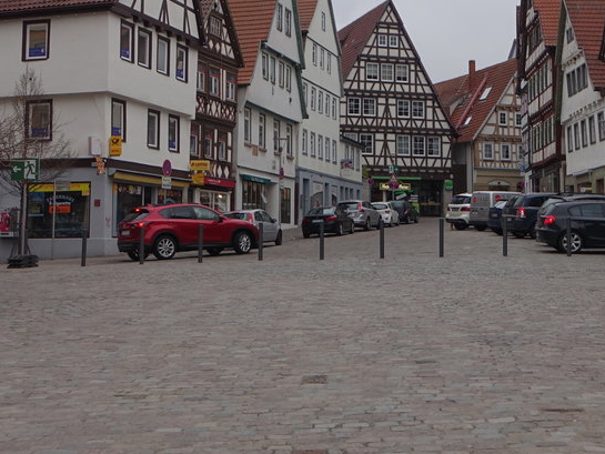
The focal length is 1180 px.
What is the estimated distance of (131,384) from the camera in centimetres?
1024

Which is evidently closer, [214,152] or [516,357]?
[516,357]

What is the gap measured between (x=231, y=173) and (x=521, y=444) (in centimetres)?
4735

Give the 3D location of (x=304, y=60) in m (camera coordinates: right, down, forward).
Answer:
(0.12, -9.57, 67.57)

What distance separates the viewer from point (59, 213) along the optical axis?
135 ft

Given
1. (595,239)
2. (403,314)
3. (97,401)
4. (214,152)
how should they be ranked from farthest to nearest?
1. (214,152)
2. (595,239)
3. (403,314)
4. (97,401)

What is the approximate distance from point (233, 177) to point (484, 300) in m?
38.1

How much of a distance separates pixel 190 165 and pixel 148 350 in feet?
118

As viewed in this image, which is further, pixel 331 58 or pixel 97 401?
pixel 331 58

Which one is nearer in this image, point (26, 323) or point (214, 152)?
point (26, 323)

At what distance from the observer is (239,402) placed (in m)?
9.23

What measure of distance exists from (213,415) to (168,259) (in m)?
25.1

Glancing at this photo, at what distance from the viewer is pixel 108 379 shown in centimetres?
1061

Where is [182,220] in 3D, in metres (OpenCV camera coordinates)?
(-3.37, -0.21, 33.75)

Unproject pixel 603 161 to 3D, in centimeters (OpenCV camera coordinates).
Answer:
(1483, -320, 5746)

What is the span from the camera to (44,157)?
4124 centimetres

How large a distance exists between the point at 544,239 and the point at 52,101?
62.5 feet

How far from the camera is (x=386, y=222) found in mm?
62869

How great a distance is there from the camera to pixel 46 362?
1190 cm

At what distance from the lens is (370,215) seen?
2187 inches

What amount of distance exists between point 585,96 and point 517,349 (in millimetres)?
50724

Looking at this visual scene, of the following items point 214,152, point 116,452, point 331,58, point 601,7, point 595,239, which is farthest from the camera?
point 331,58

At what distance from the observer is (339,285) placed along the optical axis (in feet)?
67.0
